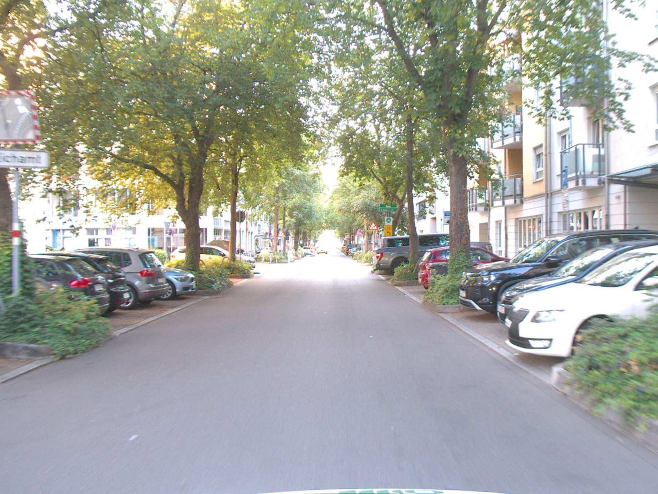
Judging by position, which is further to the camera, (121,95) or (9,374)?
(121,95)

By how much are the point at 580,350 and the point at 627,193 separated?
47.9ft

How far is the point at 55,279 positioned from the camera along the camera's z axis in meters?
13.0

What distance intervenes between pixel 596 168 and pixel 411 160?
266 inches

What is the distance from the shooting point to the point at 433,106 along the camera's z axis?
51.6 ft

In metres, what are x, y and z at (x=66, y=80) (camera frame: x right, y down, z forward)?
(-5.96, -3.60, 15.32)

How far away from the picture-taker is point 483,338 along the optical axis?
1122 cm

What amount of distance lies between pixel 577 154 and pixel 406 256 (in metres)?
11.1

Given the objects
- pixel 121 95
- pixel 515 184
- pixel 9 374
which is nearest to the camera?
pixel 9 374

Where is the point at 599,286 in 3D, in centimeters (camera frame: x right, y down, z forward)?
(355, 49, 858)

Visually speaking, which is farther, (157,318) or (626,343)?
(157,318)

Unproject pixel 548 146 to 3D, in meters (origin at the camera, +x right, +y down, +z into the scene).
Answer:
(9.27, -4.04, 27.66)

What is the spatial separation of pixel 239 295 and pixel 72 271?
9.59 m

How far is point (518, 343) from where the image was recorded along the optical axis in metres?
9.12

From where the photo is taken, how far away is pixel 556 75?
361 inches

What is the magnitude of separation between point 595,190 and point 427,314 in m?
10.6

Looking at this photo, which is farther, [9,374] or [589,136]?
[589,136]

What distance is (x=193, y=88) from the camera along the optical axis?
1919cm

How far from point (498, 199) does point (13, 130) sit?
2714 cm

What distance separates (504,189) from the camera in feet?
108

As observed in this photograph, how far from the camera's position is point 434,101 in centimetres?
1574

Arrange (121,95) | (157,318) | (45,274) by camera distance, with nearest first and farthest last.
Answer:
1. (45,274)
2. (157,318)
3. (121,95)

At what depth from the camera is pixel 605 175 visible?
70.5ft
